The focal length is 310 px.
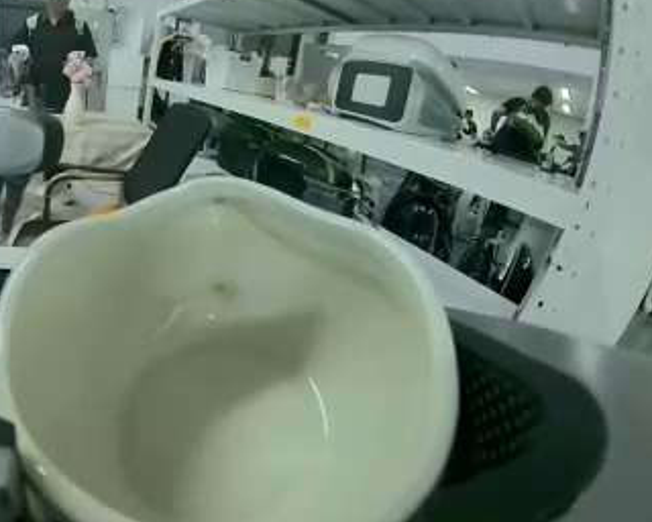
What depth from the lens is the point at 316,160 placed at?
105.7 centimetres

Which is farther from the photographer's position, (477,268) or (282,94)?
(477,268)

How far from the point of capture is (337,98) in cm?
81.1

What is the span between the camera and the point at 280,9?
0.98 metres

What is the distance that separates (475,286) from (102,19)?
15.535 ft

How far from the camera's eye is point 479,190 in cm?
48.0

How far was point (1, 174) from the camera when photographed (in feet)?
0.22

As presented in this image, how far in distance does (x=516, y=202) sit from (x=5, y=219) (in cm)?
56.8

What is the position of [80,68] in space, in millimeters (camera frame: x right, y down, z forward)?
(-1061, -799, 877)

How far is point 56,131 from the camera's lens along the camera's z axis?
0.08m

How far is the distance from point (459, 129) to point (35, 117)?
881mm

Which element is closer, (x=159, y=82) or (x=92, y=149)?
(x=92, y=149)

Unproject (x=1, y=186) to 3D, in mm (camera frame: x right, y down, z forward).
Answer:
(-145, -22, 88)

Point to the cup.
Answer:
(223, 402)

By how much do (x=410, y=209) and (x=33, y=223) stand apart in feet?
5.24

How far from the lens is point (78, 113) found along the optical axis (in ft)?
3.28

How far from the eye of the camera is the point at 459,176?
49.6 centimetres

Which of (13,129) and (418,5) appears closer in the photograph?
(13,129)
